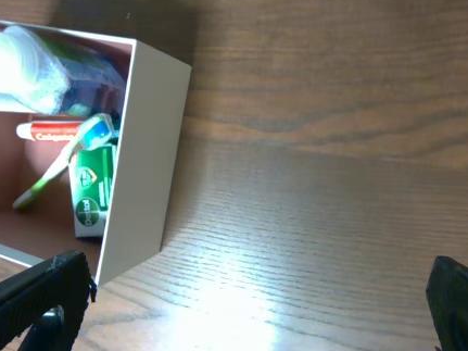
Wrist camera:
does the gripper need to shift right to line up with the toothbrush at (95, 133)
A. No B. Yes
A. No
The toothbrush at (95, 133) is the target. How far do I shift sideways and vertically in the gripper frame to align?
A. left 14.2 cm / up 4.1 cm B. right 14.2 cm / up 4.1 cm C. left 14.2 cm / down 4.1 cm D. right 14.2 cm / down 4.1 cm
C. left 14.2 cm / down 4.1 cm
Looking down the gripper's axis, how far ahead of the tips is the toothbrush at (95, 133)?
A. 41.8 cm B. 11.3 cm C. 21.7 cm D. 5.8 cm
C. 21.7 cm
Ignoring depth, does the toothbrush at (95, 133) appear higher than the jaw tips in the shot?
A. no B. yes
B. yes
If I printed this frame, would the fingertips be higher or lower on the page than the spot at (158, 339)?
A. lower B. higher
B. higher
